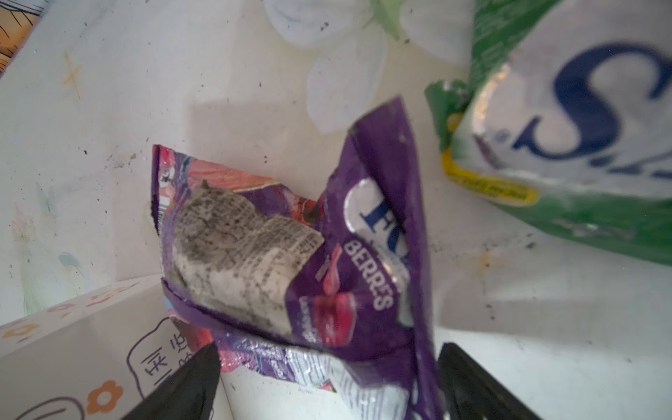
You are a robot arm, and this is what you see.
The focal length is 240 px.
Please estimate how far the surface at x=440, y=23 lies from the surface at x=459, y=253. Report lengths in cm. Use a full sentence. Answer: The distance from the surface at x=440, y=23 to the surface at x=459, y=253 is 8.2 cm.
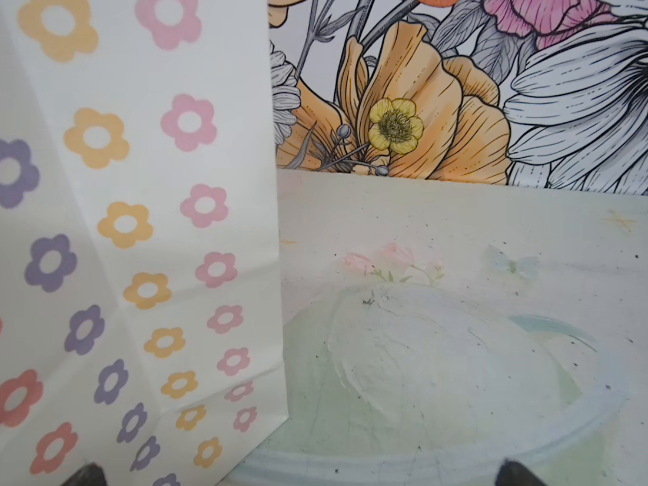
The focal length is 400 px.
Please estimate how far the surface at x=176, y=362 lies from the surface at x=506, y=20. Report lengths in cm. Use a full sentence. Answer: The distance from the surface at x=176, y=362 to the surface at x=506, y=20 is 39.9 cm.
